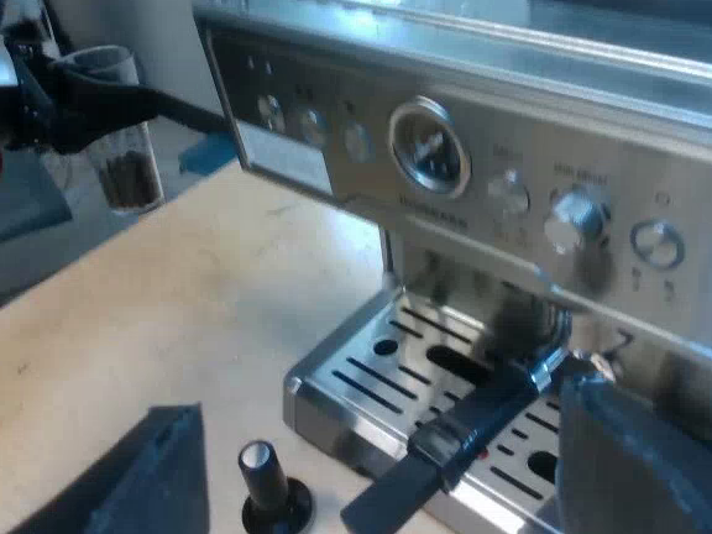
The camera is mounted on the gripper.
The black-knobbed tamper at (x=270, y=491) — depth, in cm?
It's about 49.4cm away.
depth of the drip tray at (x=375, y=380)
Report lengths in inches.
About 21.1in from the camera.
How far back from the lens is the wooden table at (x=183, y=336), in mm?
691mm or so.
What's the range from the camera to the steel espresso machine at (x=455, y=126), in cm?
It's 30.4cm away.
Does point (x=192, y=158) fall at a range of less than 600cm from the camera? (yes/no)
yes
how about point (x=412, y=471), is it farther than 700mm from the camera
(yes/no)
no
